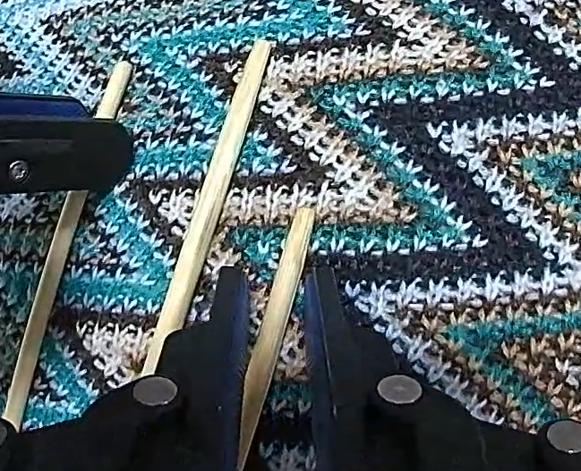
How far is the chopstick at pixel (288, 276) from me, looking through this camera?
[A] 71.8 centimeters
[B] 12.6 centimeters
[C] 40.2 centimeters
[D] 22.5 centimeters
=> B
Looking at this photo, what's the depth of the spot at pixel (152, 445)?
[A] 3.8 centimeters
[B] 7.3 centimeters
[C] 2.0 centimeters
=> B
Which is farther away in this picture, the spot at pixel (436, 258) or the spot at pixel (535, 466)?
[A] the spot at pixel (535, 466)
[B] the spot at pixel (436, 258)
=> B
farther from camera: the spot at pixel (257, 1) than the spot at pixel (475, 368)?
[A] No
[B] Yes
=> B
Distance to the spot at pixel (131, 61) exceeds distance to the spot at pixel (457, 353) by how much?
[A] 1.3 centimeters
[B] 3.6 centimeters
[C] 2.2 centimeters
=> B
How far do you reckon the spot at pixel (475, 368) is from the chopstick at pixel (288, 276)?
[A] 4.7 centimeters
[B] 3.1 centimeters
[C] 2.1 centimeters
=> A
The spot at pixel (535, 466) from the spot at pixel (152, 445), distance?
[A] 9.9 centimeters
[B] 2.9 centimeters
[C] 5.4 centimeters
=> C
